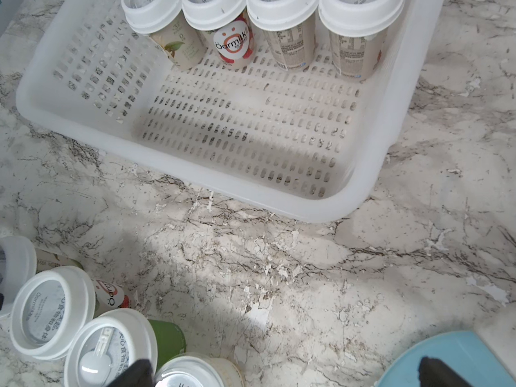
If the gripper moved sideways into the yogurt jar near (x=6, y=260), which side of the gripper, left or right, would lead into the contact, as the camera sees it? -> left
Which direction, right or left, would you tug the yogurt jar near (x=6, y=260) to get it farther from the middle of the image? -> left
